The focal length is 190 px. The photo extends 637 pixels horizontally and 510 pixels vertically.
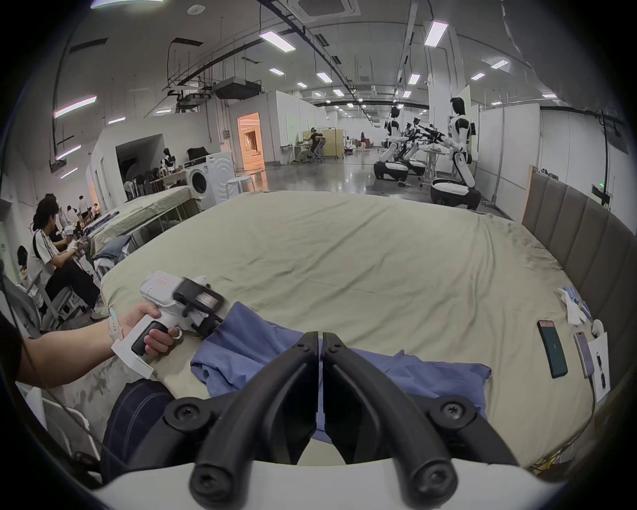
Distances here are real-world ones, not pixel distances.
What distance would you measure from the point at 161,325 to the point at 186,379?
0.339 feet

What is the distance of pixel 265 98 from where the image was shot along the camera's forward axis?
17.854 feet

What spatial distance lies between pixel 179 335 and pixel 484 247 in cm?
91.6

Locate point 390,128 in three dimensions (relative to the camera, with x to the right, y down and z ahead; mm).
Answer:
(1406, -2457, 2965)

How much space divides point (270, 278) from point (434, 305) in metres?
0.381

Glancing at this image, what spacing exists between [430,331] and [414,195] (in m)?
2.984

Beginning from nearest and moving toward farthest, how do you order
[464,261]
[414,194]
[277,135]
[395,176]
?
[464,261] < [414,194] < [395,176] < [277,135]

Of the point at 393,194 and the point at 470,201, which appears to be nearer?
the point at 470,201

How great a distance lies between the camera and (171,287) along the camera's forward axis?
0.856 feet

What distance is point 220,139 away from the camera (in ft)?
19.734

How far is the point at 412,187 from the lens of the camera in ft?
10.502

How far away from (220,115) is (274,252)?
8411 millimetres

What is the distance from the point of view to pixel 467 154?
1738mm

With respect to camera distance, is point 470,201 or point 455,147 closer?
point 455,147

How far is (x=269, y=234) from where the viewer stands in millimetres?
660

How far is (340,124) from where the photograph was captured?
6.857 metres

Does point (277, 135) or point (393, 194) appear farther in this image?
point (277, 135)

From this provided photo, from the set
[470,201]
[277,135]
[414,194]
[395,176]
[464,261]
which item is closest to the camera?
[464,261]

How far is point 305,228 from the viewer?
683 mm

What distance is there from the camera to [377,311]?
0.349 m

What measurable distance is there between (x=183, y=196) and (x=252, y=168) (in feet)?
20.191

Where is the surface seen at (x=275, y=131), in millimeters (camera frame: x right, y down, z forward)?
(-1666, -4773, 6206)

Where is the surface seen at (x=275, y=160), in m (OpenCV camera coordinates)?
(-1.751, -3.824, 6.902)
